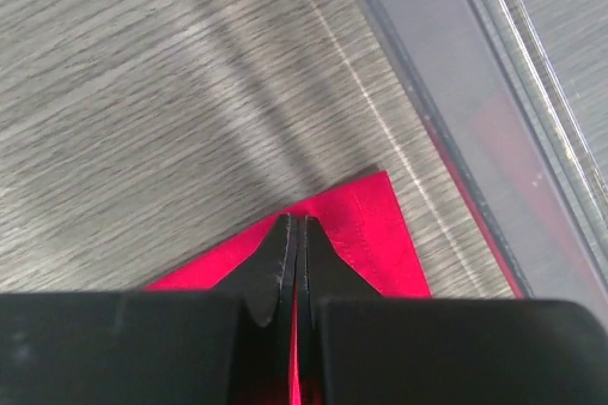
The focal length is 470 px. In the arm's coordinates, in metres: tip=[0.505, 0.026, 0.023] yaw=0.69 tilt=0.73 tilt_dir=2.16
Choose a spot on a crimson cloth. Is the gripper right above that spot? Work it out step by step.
Crimson cloth: pixel (358, 212)
Spot straight below the gripper: (296, 226)
Offset right in the image ≈ 0.020 m
Offset up in the image ≈ 0.005 m
Image right, in the arm's axes = (cos(yaw), sin(yaw)) = (cos(0.69), sin(0.69)) = (0.771, 0.637)
Image up, in the arm's axes = (-sin(yaw), cos(yaw)) = (-0.637, 0.771)
Move = offset right × image right + offset up × image up = 0.020 × (0.771, 0.637) + 0.005 × (-0.637, 0.771) = (0.012, 0.017) m
Target = tip + move = (0.505, 0.026) + (0.012, 0.017) = (0.517, 0.043) m
Length of the move = √(0.012² + 0.017²) = 0.021 m
Lined up (within 0.02 m)? 0.021 ≥ 0.02, so no
